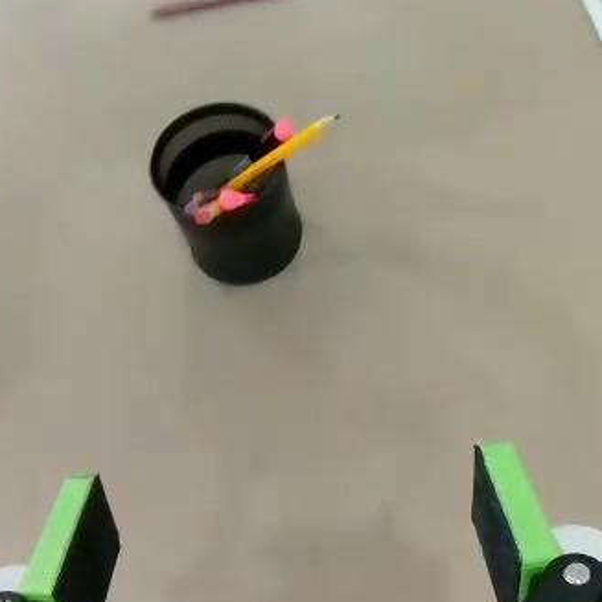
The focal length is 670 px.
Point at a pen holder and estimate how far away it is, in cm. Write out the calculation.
Position in the image: (243, 247)
Edge pixels: (199, 110), (251, 282)
Apparent span = √((251 - 199)² + (282 - 110)²) = 180 px
Real span ≈ 12.2 cm
Distance from the camera = focal length · real span / apparent span = 670 · 12.2 / 180 = 45.4 cm
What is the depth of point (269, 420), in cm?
42.6
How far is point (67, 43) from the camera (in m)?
0.587
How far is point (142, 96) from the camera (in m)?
0.545
